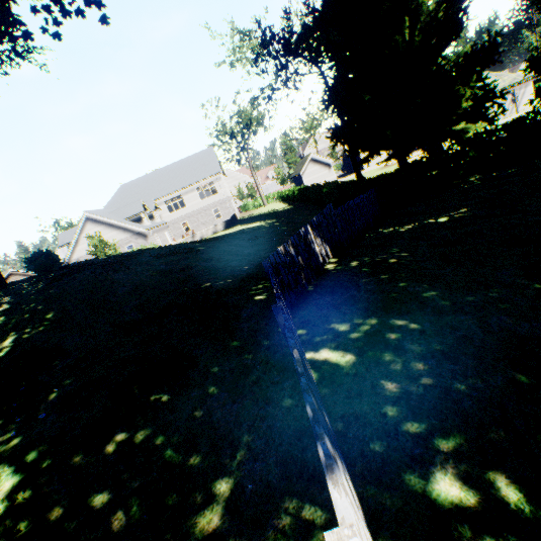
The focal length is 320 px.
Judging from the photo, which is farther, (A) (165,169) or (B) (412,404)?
(A) (165,169)

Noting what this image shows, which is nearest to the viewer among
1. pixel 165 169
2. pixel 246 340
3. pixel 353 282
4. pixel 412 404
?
pixel 412 404

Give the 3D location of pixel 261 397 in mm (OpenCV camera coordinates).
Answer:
(-117, 1641, 4122)

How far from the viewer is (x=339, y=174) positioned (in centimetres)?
7268

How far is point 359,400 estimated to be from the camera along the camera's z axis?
3.57 m

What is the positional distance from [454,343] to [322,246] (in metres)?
4.95

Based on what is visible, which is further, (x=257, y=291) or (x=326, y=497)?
(x=257, y=291)

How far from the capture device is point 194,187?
4715cm

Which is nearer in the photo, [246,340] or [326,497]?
[326,497]

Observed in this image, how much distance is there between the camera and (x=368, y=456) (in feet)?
9.47

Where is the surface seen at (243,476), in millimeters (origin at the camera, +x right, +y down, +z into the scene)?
(-266, 2012, 3100)

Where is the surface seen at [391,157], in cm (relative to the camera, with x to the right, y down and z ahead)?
(935, -872, 2514)

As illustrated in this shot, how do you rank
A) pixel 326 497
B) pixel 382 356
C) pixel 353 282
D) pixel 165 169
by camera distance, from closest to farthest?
1. pixel 326 497
2. pixel 382 356
3. pixel 353 282
4. pixel 165 169

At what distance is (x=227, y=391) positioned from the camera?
176 inches

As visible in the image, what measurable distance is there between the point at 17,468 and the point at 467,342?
5.96m

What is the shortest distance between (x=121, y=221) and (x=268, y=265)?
36510mm

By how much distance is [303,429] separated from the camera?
3.42 m

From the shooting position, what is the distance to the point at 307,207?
33962 mm

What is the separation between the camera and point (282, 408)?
3.82m

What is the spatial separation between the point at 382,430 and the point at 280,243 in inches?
615

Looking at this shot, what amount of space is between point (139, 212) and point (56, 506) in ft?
128

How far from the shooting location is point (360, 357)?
169 inches

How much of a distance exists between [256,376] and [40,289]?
10.9 meters
